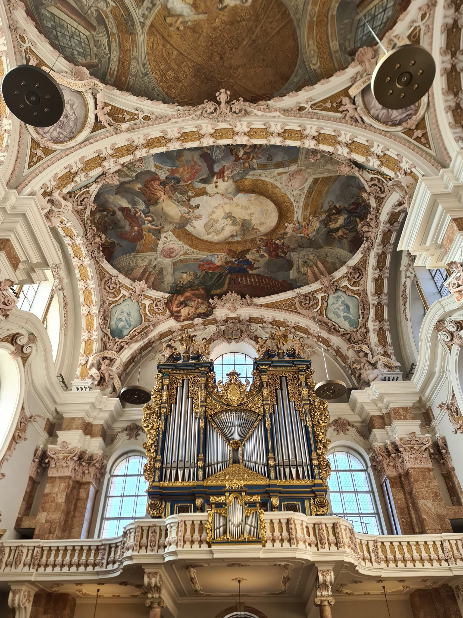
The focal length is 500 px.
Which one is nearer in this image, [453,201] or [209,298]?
[453,201]

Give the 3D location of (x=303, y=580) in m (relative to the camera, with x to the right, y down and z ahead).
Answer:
(1.49, 5.57, 10.25)

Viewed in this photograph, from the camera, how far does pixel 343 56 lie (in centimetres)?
1157

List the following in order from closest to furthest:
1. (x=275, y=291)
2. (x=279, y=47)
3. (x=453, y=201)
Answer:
(x=453, y=201) < (x=279, y=47) < (x=275, y=291)

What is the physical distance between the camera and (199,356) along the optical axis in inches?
537

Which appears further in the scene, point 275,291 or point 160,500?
point 275,291

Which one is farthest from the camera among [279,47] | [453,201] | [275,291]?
[275,291]

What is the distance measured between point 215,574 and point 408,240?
796 cm

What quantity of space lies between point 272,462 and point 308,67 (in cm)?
926

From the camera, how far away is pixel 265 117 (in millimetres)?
12367

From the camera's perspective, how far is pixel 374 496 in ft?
43.3

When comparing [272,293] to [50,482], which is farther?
[272,293]

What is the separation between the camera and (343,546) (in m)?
9.27

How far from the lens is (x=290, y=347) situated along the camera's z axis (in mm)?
13688

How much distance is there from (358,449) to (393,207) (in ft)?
22.1

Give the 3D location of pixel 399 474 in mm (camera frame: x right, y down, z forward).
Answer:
(4280, 4210, 12672)

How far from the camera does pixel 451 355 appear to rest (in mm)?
11633

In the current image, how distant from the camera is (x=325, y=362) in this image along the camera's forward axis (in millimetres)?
15438

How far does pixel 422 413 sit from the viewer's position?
13531 mm

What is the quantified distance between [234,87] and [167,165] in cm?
275

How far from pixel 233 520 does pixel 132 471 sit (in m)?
5.35

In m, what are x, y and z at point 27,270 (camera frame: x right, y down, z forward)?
(-4.43, -0.84, 10.84)

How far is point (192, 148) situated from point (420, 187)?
6134mm
